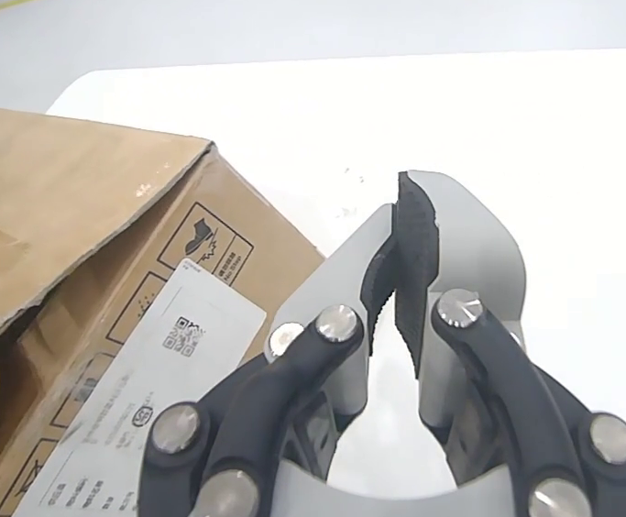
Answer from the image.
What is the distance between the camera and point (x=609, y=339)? about 23.4 cm
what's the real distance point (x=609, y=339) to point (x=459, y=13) about 142.8 cm
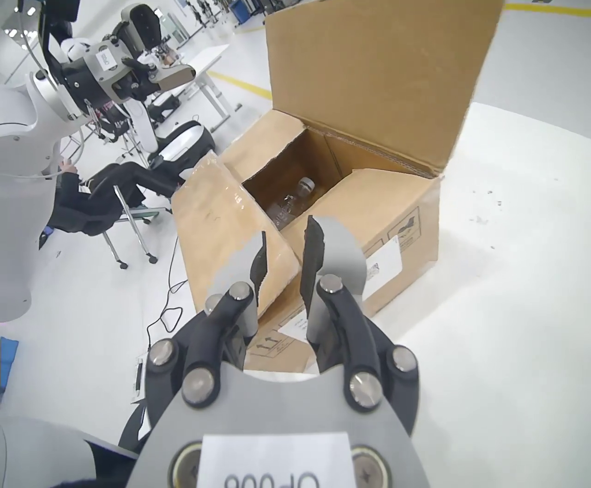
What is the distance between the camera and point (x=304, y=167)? about 38.7 cm
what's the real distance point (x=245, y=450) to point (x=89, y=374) about 221.4 cm
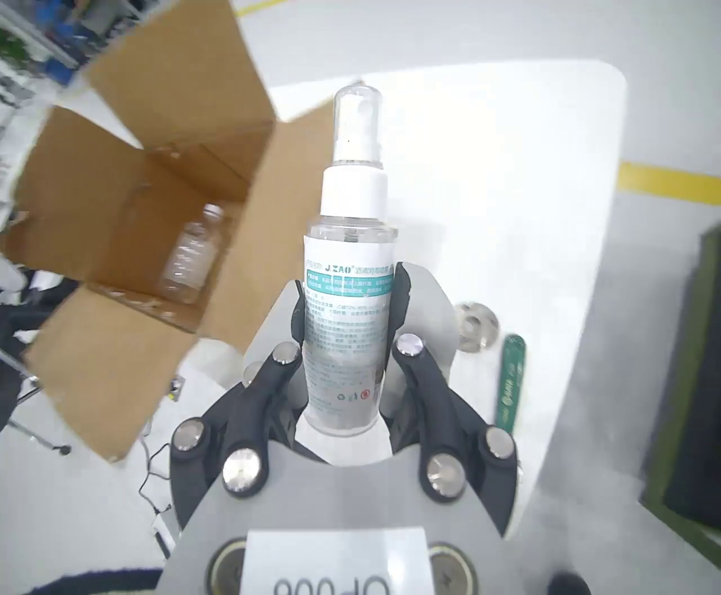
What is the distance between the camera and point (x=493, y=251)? about 30.9 cm
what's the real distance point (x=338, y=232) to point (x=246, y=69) about 26.2 cm
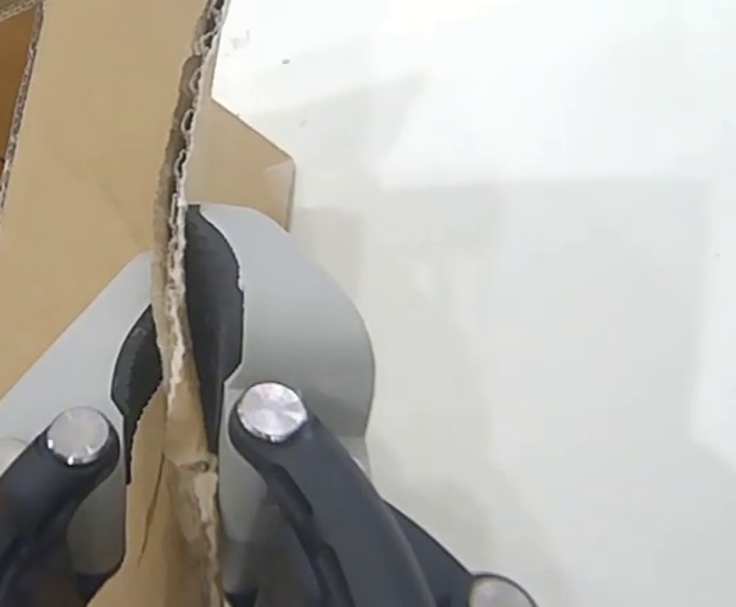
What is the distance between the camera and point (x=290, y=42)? about 34.6 cm
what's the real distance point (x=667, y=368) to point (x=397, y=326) about 9.6 cm
